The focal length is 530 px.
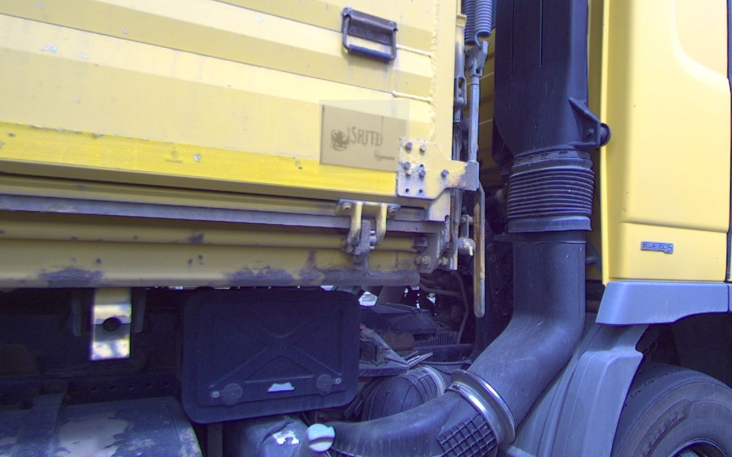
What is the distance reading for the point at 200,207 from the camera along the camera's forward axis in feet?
3.81

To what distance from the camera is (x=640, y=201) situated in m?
1.59

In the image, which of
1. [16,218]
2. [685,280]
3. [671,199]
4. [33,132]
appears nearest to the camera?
[16,218]

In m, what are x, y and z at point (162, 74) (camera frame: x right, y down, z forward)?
(-0.47, -0.35, 1.31)

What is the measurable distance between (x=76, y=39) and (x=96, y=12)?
0.08 m

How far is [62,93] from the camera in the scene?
121 cm

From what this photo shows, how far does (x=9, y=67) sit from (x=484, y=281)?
156cm

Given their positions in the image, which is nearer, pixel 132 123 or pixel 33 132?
pixel 33 132

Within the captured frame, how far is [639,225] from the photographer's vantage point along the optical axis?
4.51 ft

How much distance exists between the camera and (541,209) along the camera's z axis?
1.56 m

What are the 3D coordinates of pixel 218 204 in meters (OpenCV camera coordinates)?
(-0.31, -0.05, 1.17)

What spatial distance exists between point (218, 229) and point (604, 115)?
1.24 m

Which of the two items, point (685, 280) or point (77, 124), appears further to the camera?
point (685, 280)

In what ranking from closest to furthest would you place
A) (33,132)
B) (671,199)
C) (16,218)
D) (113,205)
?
(16,218) → (33,132) → (113,205) → (671,199)

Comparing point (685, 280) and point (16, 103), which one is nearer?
point (16, 103)

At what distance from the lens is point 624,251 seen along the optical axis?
157 centimetres

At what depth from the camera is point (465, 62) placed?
3.70 ft

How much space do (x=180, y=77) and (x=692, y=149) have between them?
143 cm

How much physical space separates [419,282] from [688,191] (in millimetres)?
1505

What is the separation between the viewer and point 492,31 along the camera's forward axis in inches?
44.4

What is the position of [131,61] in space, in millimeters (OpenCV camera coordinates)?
(-526, -364, 1275)

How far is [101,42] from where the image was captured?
1245 mm

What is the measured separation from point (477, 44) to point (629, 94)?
0.73 meters
